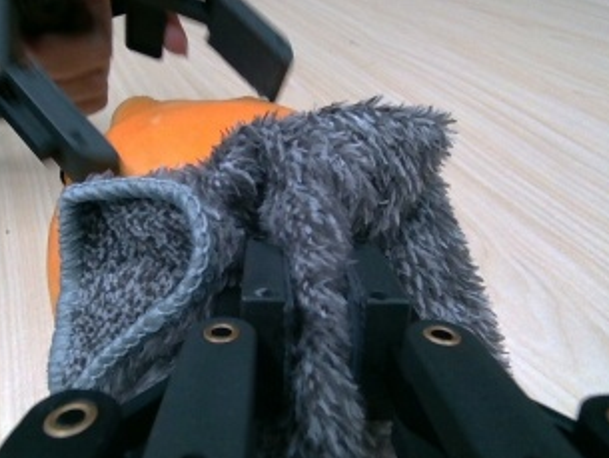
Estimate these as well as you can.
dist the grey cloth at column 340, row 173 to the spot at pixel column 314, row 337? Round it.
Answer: 3 cm
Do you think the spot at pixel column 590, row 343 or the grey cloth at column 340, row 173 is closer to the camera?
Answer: the grey cloth at column 340, row 173
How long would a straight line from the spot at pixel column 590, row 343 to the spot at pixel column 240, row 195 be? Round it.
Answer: 17 cm
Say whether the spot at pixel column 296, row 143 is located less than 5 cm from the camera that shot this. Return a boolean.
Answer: false
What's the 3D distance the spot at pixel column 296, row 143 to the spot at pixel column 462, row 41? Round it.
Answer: 37 cm
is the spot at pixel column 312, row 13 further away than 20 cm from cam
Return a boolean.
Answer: true
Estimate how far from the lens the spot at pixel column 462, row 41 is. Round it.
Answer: 40 cm
